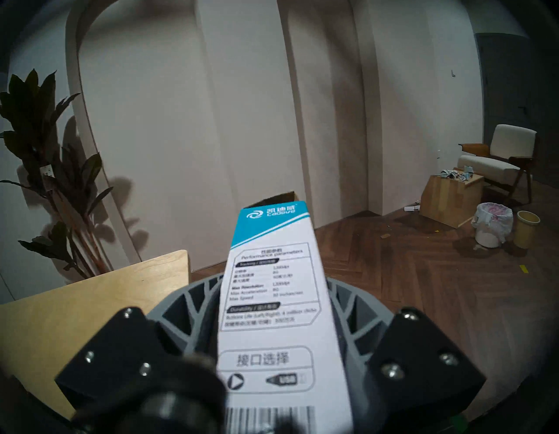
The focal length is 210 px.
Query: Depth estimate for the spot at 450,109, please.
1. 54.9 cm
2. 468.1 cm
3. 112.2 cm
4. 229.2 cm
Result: 4. 229.2 cm
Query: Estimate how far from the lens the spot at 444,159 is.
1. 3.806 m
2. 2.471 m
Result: 2. 2.471 m
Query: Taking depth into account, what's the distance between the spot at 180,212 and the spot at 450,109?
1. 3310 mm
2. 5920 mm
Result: 1. 3310 mm
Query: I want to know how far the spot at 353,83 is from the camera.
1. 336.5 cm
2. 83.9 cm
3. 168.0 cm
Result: 3. 168.0 cm
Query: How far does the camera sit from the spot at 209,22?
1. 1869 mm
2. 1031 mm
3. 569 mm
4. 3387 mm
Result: 2. 1031 mm
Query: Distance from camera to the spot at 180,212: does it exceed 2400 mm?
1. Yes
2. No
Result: 2. No
